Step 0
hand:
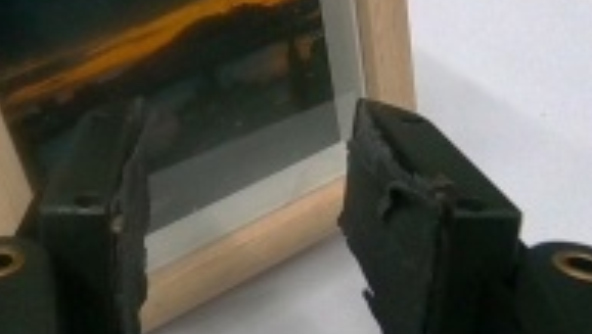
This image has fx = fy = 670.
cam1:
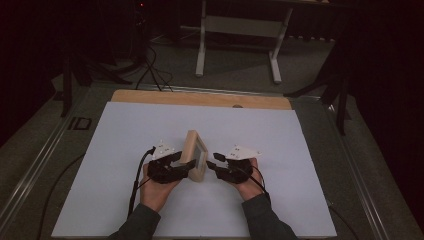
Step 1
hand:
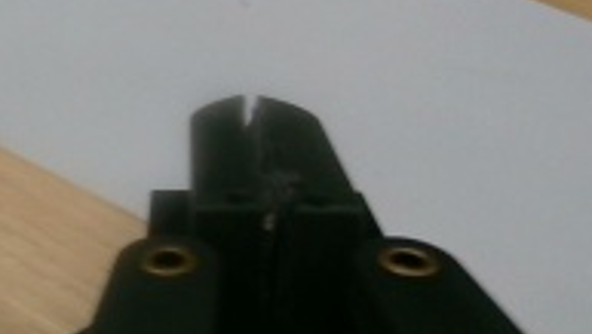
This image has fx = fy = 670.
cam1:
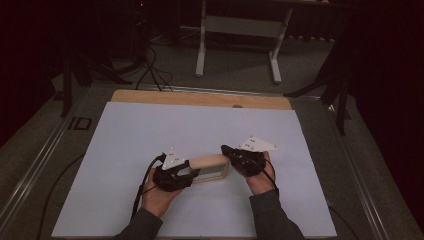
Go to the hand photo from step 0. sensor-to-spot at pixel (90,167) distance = 77 millimeters.
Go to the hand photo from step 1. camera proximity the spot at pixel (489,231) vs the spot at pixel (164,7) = The spot at pixel (489,231).
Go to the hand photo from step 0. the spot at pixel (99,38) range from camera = 130 millimeters.
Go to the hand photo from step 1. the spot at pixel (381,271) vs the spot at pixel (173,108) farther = The spot at pixel (173,108).
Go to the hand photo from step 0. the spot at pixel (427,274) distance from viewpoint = 80 millimeters.
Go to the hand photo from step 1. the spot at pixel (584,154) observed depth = 302 millimeters.
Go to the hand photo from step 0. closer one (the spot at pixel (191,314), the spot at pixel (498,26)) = The spot at pixel (191,314).
